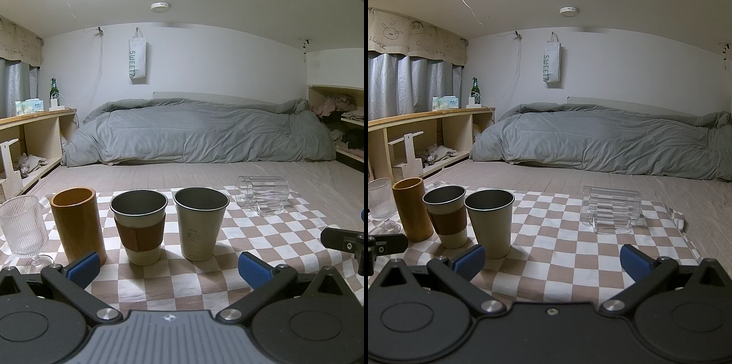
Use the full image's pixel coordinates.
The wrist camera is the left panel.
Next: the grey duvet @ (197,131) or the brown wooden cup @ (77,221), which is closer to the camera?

Looks like the brown wooden cup.

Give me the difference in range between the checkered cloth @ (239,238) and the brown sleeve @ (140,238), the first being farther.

By about 10.5 centimetres.

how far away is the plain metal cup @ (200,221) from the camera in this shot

The camera is 28.9 centimetres from the plain metal cup @ (200,221).

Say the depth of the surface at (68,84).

The camera is 124.8 centimetres from the surface at (68,84).

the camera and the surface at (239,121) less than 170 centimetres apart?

yes

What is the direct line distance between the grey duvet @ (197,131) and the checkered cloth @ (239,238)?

It's about 90.4 centimetres.

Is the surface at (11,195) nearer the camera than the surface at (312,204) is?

yes

